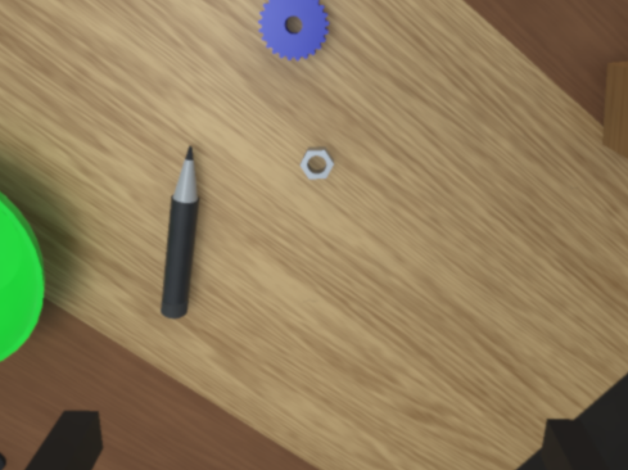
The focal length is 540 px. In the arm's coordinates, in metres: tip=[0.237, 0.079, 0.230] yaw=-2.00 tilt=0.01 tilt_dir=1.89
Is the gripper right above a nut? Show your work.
Nut: pixel (312, 171)
Spot straight below the gripper: (334, 173)
Offset right in the image ≈ -0.011 m
Offset up in the image ≈ 0.003 m
Image right, in the arm's axes = (cos(yaw), sin(yaw)) = (cos(-2.00), sin(-2.00)) = (-0.416, -0.909)
Image up, in the arm's axes = (-sin(yaw), cos(yaw)) = (0.909, -0.416)
Move = offset right * image right + offset up * image up = -0.011 * (-0.416, -0.909) + 0.003 * (0.909, -0.416) = (0.007, 0.009) m
Target = tip + move = (0.237, 0.079) + (0.007, 0.009) = (0.244, 0.088) m
Distance to move = sqrt(0.007^2 + 0.009^2) = 0.011 m
Lined up (within 0.02 m)? 0.011 < 0.02, so yes
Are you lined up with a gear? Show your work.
Gear: pixel (280, 30)
Spot straight below the gripper: (334, 173)
Offset right in the image ≈ -0.028 m
Offset up in the image ≈ 0.078 m
Image right, in the arm's axes = (cos(yaw), sin(yaw)) = (cos(-2.00), sin(-2.00)) = (-0.416, -0.909)
Image up, in the arm's axes = (-sin(yaw), cos(yaw)) = (0.909, -0.416)
Move = offset right * image right + offset up * image up = -0.028 * (-0.416, -0.909) + 0.078 * (0.909, -0.416) = (0.083, -0.007) m
Target = tip + move = (0.237, 0.079) + (0.083, -0.007) = (0.320, 0.072) m
Distance to move = sqrt(0.083^2 + (-0.007)^2) = 0.083 m
Lined up (within 0.02 m)? 0.083 >= 0.02, so no
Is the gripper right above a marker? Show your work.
Marker: pixel (180, 242)
Spot straight below the gripper: (334, 173)
Offset right in the image ≈ -0.084 m
Offset up in the image ≈ -0.038 m
Image right, in the arm's axes = (cos(yaw), sin(yaw)) = (cos(-2.00), sin(-2.00)) = (-0.416, -0.909)
Image up, in the arm's axes = (-sin(yaw), cos(yaw)) = (0.909, -0.416)
Move = offset right * image right + offset up * image up = -0.084 * (-0.416, -0.909) + (-0.038) * (0.909, -0.416) = (0.000, 0.092) m
Target = tip + move = (0.237, 0.079) + (0.000, 0.092) = (0.237, 0.171) m
Distance to move = sqrt(0.000^2 + 0.092^2) = 0.092 m
Lined up (within 0.02 m)? 0.092 >= 0.02, so no
